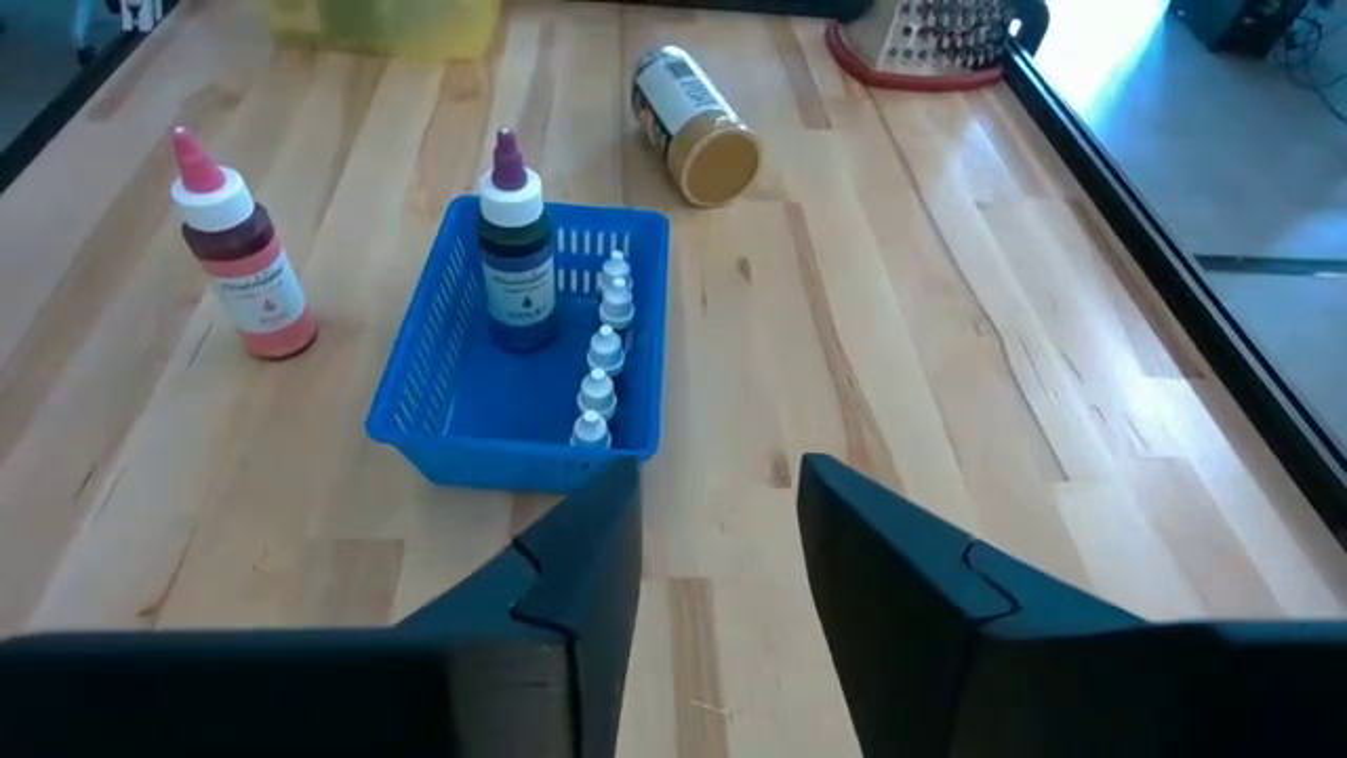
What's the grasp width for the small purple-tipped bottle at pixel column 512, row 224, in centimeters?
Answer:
3.1 cm wide.
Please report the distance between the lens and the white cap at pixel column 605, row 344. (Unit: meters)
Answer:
Somewhere near 0.318 m.
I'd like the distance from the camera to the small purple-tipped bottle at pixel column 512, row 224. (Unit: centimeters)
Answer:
It's roughly 30.1 cm from the lens.
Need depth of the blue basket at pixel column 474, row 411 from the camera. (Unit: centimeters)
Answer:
Roughly 33.8 cm from the viewpoint.
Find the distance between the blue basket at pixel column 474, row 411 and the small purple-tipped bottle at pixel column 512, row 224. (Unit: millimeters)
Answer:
About 95 mm apart.
